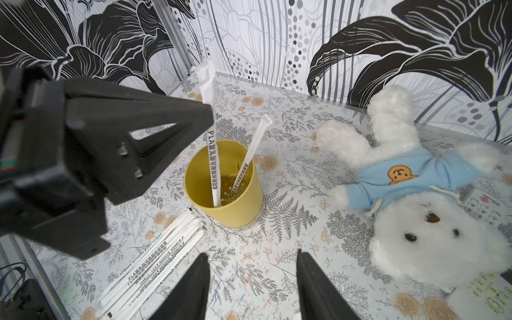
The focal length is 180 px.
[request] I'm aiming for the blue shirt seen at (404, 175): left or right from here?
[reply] right
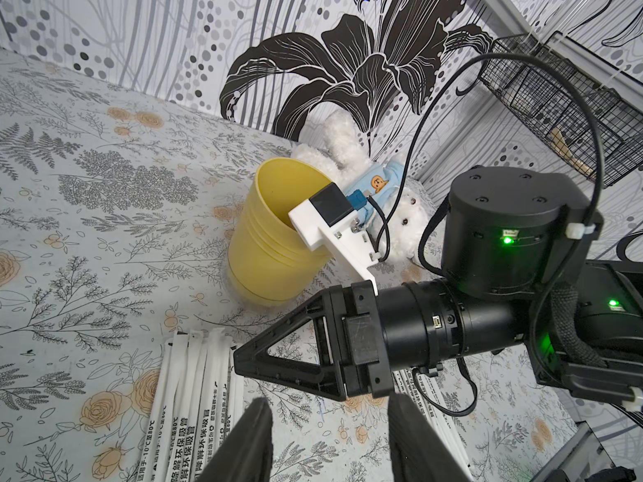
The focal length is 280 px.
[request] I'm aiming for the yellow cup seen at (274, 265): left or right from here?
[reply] left
